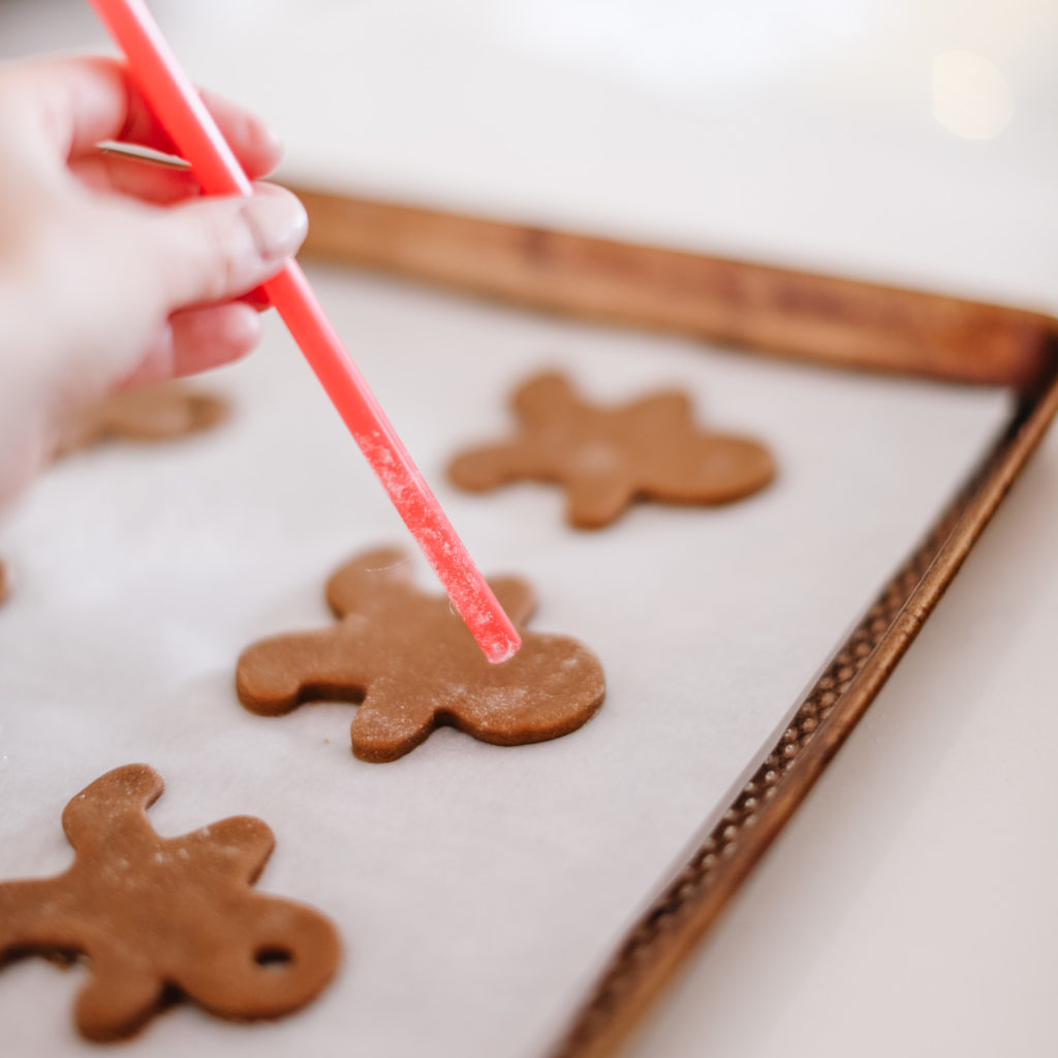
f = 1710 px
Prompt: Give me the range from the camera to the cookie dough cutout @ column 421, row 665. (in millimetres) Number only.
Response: 351

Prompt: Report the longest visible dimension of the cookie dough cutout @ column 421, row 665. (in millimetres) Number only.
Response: 73

